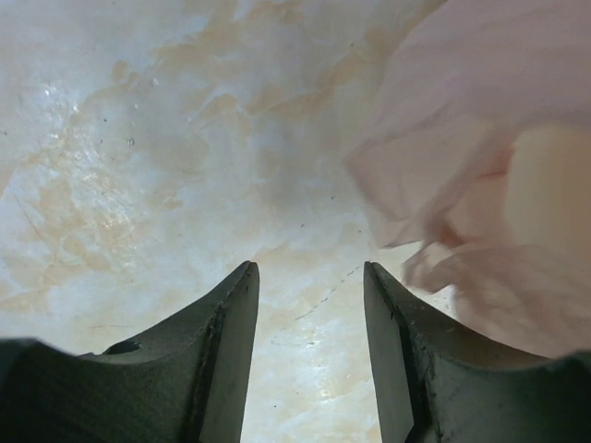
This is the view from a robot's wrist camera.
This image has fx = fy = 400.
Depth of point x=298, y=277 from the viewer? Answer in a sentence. Measured from the camera, point x=298, y=277 is 7.6 inches away.
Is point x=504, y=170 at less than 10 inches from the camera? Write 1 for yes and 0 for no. 1
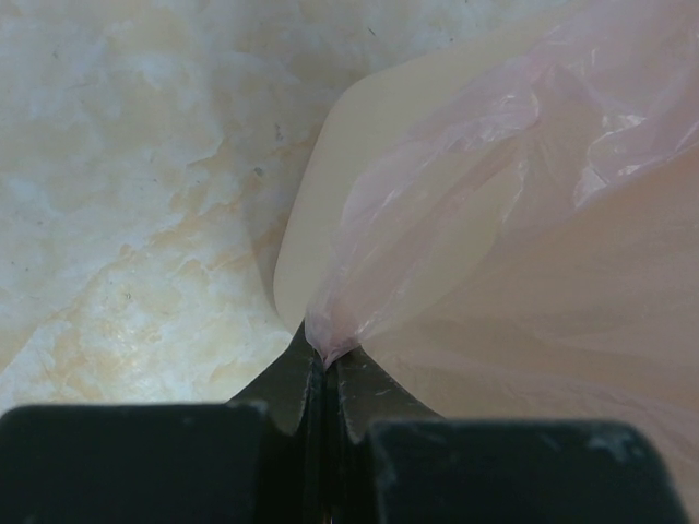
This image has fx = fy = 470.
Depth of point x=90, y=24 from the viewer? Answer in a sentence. Measured from the camera, point x=90, y=24 is 8.7 inches away.
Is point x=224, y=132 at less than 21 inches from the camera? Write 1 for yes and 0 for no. 1
